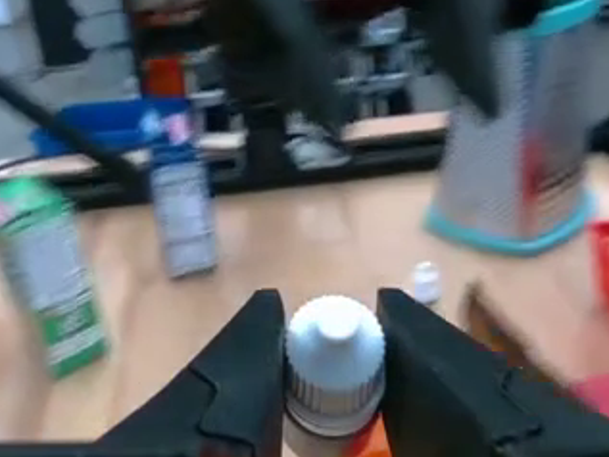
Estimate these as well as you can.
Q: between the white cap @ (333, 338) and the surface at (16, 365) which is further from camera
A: surface at (16, 365)
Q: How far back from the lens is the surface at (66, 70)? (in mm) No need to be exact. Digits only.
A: 3927
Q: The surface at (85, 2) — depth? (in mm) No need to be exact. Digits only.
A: 2510
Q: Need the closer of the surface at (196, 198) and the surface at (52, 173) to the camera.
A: surface at (196, 198)
